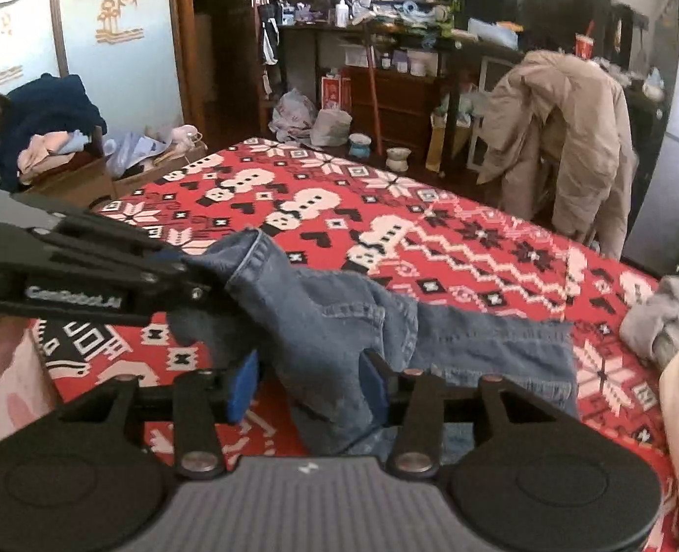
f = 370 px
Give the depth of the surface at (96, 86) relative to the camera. 4.3 feet
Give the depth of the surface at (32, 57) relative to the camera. 3.0 feet
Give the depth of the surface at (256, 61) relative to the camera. 6.4 feet
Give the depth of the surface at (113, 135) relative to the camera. 4.7 feet
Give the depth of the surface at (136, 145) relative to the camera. 4.7 feet
